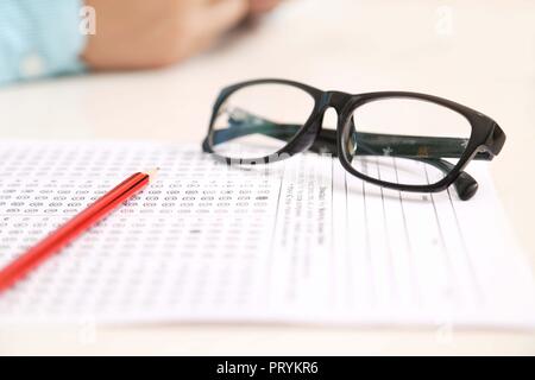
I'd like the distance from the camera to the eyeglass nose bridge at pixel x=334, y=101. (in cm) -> 49.1
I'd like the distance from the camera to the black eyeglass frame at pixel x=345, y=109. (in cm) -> 48.6
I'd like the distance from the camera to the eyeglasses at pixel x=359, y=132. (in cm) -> 50.0
